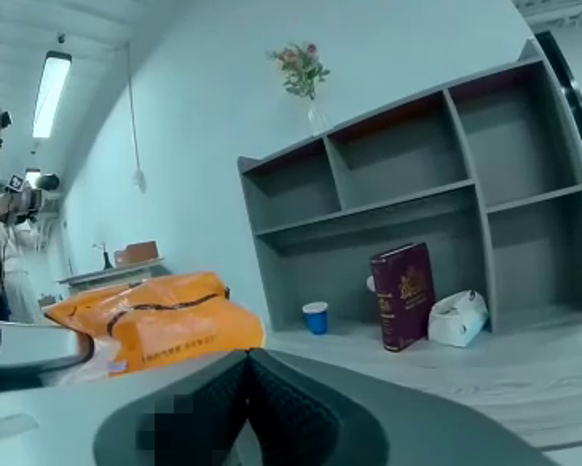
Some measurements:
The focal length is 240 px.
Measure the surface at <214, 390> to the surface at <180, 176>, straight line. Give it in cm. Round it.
It's about 98 cm.

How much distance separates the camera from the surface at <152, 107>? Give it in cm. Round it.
About 96 cm from the camera.

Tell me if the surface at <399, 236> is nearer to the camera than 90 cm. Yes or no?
Yes

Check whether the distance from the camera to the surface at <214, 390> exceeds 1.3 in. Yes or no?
Yes

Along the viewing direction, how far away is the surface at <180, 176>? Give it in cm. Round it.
Maybe 90 cm.

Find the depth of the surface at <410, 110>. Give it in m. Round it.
The depth is 0.50 m.

